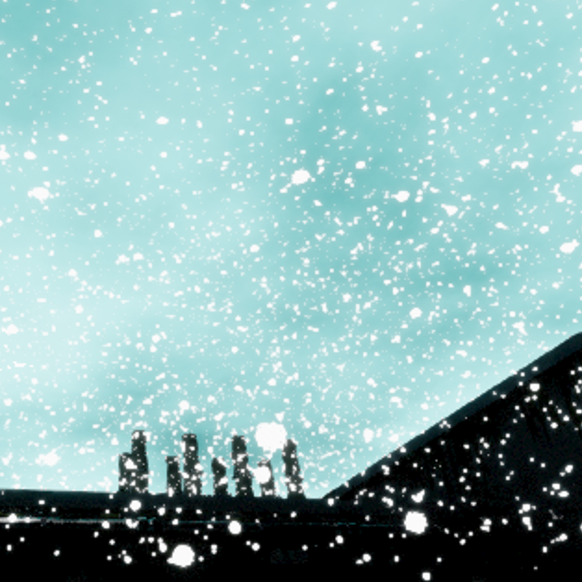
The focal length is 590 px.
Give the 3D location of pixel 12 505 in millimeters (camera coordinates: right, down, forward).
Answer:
(-12171, 9341, 23453)

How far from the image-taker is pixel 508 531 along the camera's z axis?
33.3 metres

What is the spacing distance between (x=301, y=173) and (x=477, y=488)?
3430cm

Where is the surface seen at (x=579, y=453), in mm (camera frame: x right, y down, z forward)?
(13070, 7778, 30657)

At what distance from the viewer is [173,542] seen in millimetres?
25446

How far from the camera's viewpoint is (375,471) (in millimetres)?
42241

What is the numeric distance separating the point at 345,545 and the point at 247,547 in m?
4.86

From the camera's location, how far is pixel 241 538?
87.9ft

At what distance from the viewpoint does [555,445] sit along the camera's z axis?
104 feet

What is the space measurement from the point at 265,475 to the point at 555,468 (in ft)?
98.9

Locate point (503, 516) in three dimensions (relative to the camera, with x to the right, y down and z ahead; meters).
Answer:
(10.90, 12.17, 33.80)

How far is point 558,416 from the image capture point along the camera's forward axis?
31923 millimetres

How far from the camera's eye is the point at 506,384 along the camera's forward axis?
33502 mm

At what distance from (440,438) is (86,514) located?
859 inches

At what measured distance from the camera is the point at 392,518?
32.3 m

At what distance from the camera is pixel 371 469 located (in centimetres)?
4265
